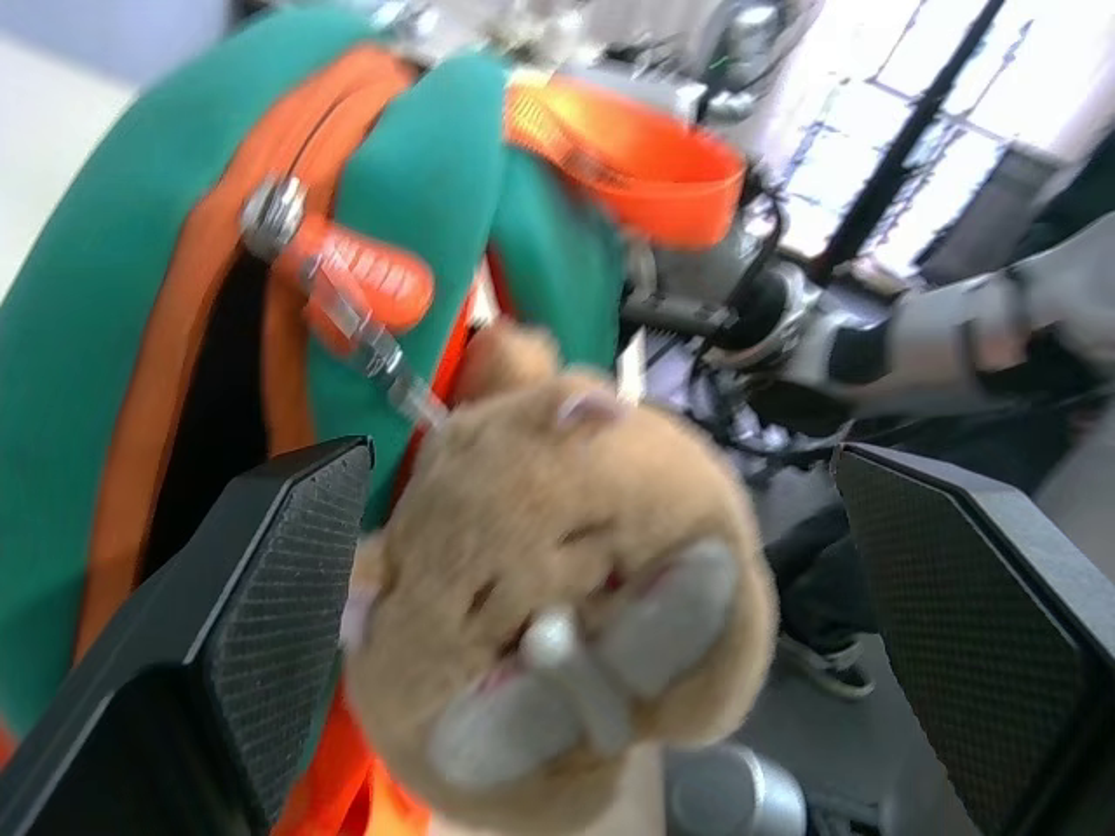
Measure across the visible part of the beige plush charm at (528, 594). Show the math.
Actual span ≈ 6.9 cm
Opposite edges: (390, 520), (745, 711)
Span in pixels = sqrt((745 - 390)^2 + (711 - 520)^2) = 403 px
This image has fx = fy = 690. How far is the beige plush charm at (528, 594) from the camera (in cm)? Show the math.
Depth = focal length * actual span / span in pixels = 690 * 6.9 / 403 = 11.8 cm
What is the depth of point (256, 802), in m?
0.066
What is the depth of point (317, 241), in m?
0.113
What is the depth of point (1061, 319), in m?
0.329
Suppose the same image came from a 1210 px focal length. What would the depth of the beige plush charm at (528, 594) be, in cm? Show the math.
Depth = focal length * actual span / span in pixels = 1210 * 6.9 / 403 = 20.7 cm
